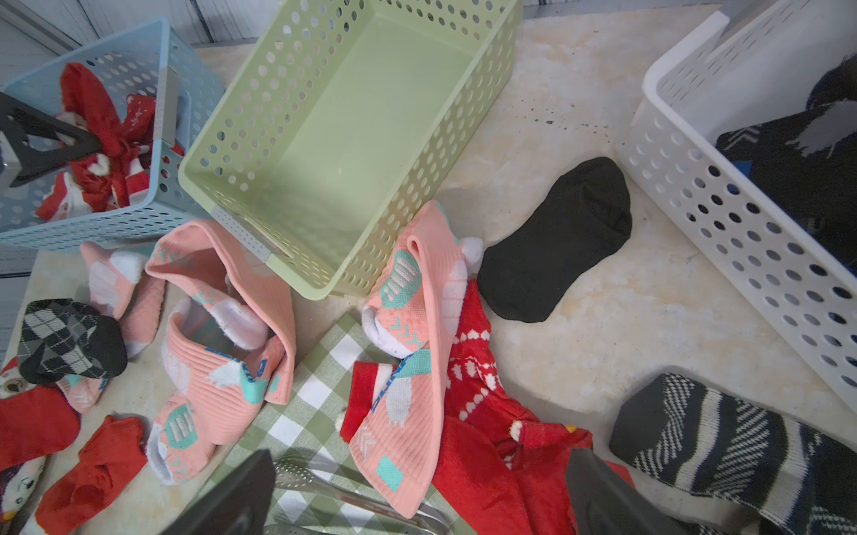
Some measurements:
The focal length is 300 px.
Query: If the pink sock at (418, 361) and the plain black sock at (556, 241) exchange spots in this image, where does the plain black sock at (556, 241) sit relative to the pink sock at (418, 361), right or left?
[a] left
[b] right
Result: [a] left
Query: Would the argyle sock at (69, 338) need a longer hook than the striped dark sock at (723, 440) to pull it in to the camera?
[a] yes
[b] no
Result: [a] yes
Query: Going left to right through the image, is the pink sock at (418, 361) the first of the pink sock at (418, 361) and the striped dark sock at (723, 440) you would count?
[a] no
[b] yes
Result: [b] yes
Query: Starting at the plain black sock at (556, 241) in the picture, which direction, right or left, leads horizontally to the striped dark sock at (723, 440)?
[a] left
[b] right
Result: [b] right
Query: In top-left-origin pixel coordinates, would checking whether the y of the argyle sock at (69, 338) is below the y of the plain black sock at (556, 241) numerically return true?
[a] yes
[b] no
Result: [b] no
